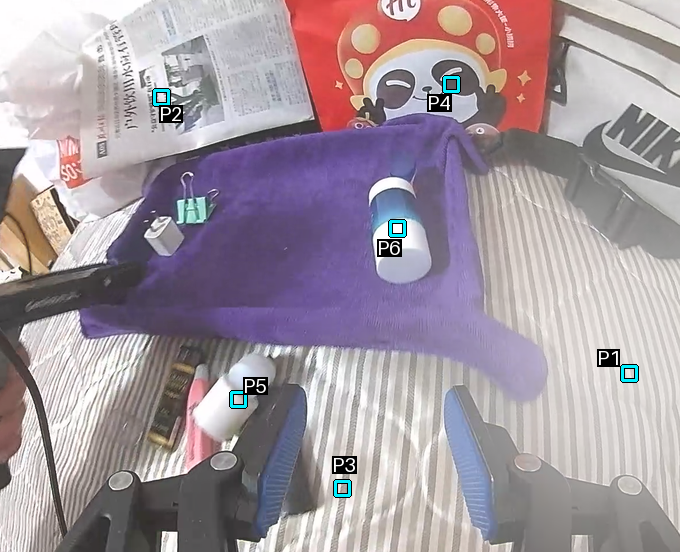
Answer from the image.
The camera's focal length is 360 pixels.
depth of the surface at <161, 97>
328 mm.
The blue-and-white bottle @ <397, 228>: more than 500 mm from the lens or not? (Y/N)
N.
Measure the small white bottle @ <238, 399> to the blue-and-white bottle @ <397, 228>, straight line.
143 mm.
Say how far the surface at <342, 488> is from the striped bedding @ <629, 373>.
187 mm.
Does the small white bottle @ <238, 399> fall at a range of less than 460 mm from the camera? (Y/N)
Y.
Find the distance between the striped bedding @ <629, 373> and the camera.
159 mm.
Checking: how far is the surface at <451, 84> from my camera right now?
278 mm.
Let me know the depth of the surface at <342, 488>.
169 mm.
